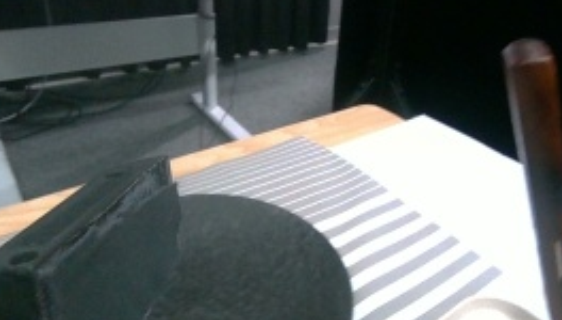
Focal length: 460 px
est. distance the surface at (301, 26) to the surface at (354, 318) (cm) = 241.8
the surface at (301, 26) camera range (cm) = 258.4
foreground pick, the surface at (397, 52) vs the surface at (305, 312) = surface at (305, 312)
